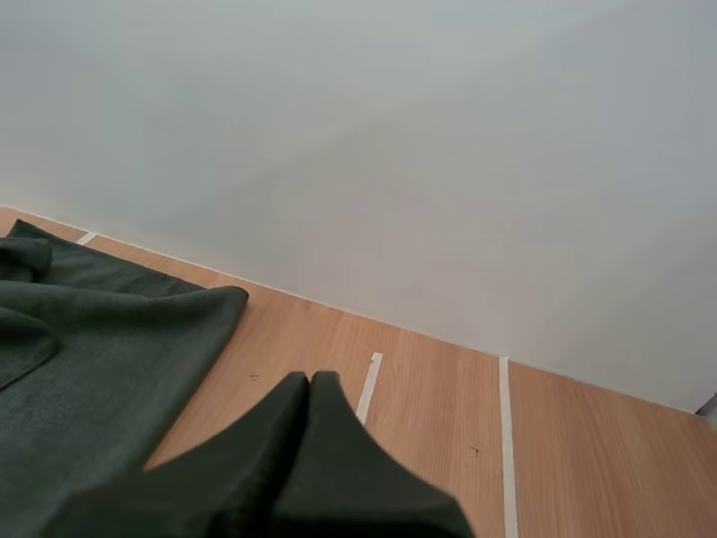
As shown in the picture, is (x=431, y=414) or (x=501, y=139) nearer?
(x=501, y=139)

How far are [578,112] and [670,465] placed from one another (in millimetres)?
411

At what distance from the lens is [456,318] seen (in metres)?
0.563

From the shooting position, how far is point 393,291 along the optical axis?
1.845ft

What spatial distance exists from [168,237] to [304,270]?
19.9 cm

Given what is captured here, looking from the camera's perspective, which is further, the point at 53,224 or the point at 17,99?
the point at 53,224

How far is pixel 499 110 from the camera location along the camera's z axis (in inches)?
15.82

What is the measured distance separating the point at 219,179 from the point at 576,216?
1.329ft

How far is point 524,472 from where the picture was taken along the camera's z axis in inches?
17.81

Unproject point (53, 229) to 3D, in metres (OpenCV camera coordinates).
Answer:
(-0.450, -0.064, 0.623)

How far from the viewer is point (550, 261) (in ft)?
1.584

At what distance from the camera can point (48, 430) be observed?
1.289 feet

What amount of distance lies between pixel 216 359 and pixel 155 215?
0.744 ft

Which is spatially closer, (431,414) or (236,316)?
(431,414)

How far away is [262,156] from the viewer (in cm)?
48.9

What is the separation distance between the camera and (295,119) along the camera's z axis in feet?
1.489

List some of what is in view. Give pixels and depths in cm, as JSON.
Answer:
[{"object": "towel", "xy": [102, 349], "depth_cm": 47.4}]

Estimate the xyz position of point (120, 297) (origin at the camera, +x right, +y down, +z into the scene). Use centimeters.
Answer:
(-28.4, 2.9, 50.4)
